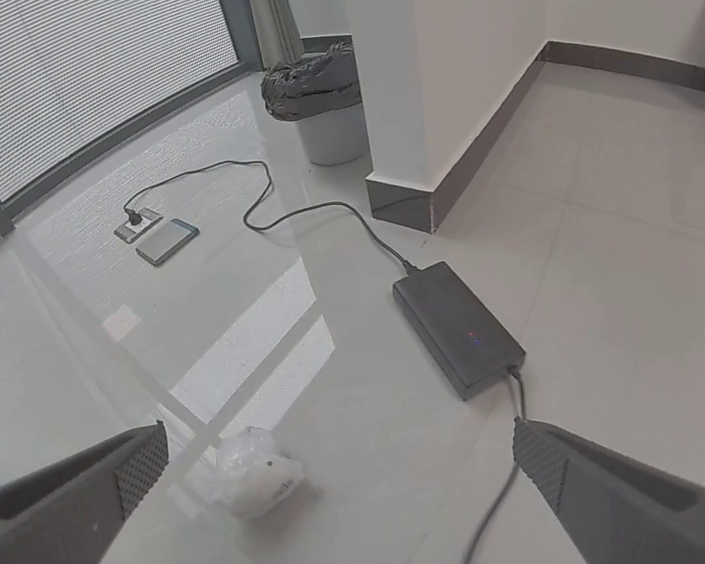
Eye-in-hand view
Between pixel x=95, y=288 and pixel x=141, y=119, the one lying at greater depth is pixel x=141, y=119.
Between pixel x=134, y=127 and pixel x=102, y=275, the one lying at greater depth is pixel x=134, y=127.
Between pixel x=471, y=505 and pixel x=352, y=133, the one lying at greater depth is pixel x=352, y=133.
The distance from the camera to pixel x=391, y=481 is 417 mm.
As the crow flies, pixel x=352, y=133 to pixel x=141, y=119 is 1164 mm.
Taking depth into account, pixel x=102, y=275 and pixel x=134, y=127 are 999 mm apart.
